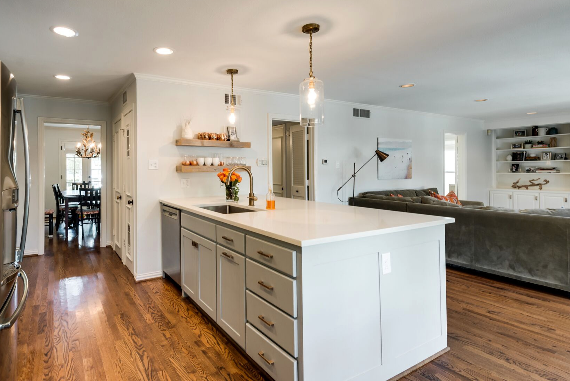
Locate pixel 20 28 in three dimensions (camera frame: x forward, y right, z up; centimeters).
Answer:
(238, -197, 120)

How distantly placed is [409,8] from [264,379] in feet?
8.33

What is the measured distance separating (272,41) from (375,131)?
143 inches

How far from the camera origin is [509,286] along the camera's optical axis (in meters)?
3.60

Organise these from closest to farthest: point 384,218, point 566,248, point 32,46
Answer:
1. point 384,218
2. point 32,46
3. point 566,248

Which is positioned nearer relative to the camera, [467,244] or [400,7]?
[400,7]

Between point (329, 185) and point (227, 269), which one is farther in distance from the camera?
point (329, 185)

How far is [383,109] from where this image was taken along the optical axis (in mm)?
6179

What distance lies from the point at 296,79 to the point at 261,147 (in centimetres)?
103

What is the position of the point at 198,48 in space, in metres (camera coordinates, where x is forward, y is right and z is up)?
(2.94, -0.77, 1.25)

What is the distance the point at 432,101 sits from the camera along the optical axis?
18.8ft

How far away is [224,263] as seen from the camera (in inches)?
89.4

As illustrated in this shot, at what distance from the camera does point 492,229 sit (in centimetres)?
374

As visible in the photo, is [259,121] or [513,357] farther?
[259,121]

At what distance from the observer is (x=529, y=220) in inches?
137

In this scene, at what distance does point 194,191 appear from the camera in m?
4.10

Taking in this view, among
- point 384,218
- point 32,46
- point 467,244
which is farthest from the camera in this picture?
point 467,244

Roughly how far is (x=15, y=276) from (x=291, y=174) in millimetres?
4936

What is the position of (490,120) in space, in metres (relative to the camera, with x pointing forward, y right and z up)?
(8.14, 4.64, 1.59)

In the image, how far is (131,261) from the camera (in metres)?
3.87

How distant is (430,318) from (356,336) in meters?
0.66

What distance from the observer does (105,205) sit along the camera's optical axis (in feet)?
16.9

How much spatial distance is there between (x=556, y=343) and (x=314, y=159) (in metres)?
3.50
